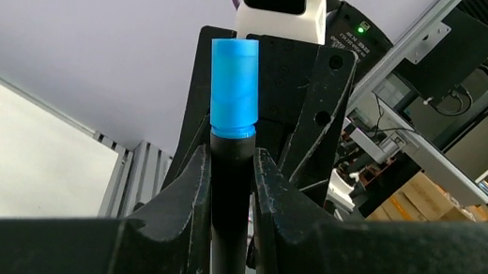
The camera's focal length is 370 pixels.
i need the depth for the blue cap at x=235, y=56
I need it in centimeters. Round it.
Its depth is about 13 centimeters.
Looking at this picture, how long is the blue cap at x=235, y=56 (centimeters)? Round it.
3 centimeters end to end.
